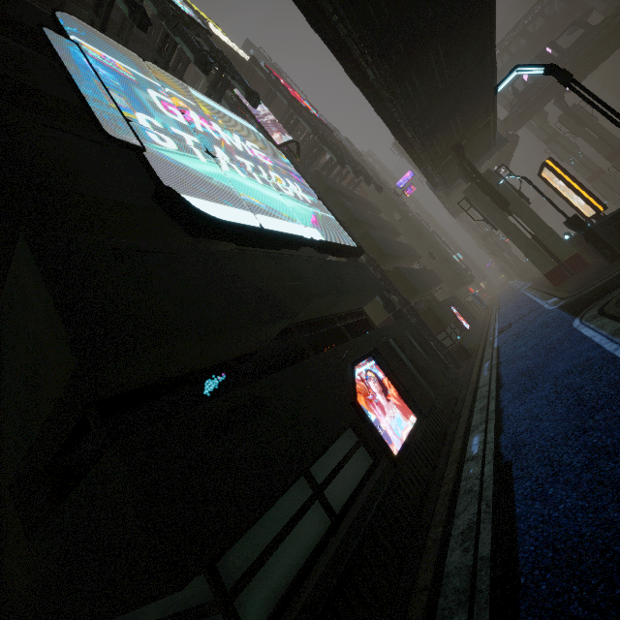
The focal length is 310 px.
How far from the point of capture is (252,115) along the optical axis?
722 inches

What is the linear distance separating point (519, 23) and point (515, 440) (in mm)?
77434

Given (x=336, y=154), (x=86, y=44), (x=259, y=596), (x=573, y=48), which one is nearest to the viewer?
(x=259, y=596)

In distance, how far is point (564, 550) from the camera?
3.30m

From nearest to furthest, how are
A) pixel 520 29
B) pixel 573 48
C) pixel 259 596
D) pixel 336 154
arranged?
pixel 259 596 < pixel 336 154 < pixel 573 48 < pixel 520 29

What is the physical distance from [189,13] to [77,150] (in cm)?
1476

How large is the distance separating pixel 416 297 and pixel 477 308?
22.4m

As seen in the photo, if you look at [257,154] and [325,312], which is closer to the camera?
[325,312]

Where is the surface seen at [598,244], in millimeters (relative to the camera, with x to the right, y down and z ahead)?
(14352, -3256, 15438)

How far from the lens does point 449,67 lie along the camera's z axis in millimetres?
13516

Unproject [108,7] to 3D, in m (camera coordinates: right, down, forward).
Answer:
(-6.66, -9.98, 10.22)

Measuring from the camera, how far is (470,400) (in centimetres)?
1007

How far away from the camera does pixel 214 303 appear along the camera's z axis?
5.55 metres

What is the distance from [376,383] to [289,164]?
11.8 meters

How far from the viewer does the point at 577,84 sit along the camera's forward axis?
25.2 feet

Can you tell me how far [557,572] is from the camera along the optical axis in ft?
10.3

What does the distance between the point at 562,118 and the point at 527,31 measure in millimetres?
23319

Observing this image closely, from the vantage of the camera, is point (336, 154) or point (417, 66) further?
point (336, 154)

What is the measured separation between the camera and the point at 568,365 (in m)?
7.65

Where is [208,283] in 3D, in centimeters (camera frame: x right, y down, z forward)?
(-189, -50, 579)

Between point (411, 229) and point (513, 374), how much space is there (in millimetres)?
28445

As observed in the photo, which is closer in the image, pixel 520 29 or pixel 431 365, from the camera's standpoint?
pixel 431 365

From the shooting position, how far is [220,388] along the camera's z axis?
6.17 meters
